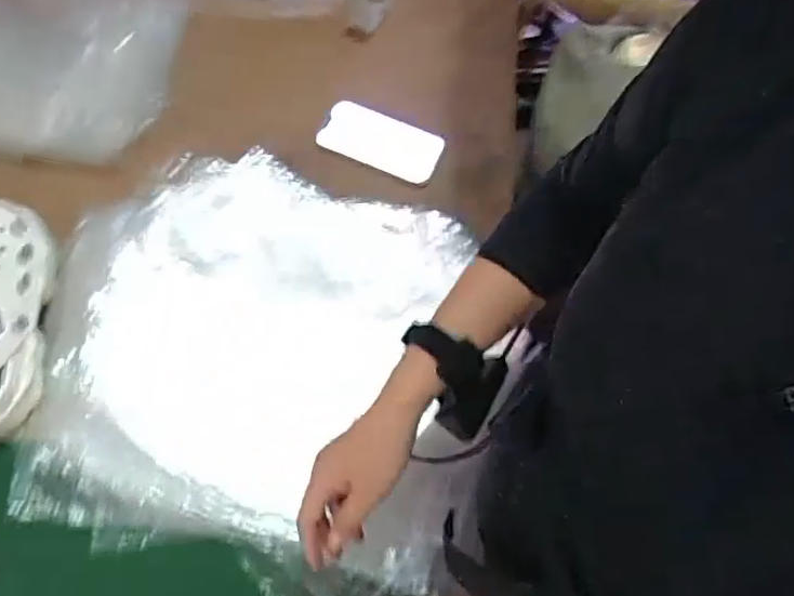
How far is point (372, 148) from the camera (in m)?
0.865
